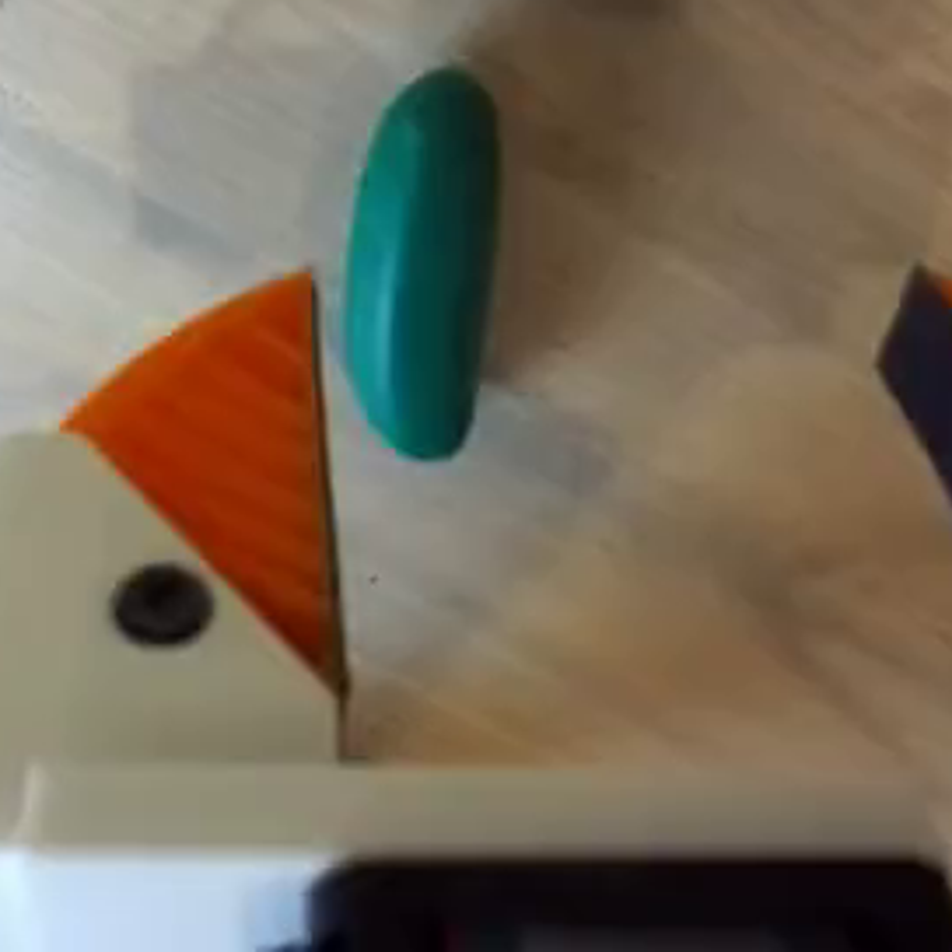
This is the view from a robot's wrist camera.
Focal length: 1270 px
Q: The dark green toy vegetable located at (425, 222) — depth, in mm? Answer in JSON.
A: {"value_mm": 256}
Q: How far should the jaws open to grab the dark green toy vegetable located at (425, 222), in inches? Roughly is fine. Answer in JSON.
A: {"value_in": 1}
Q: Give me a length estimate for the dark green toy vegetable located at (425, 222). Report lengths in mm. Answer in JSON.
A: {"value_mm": 82}
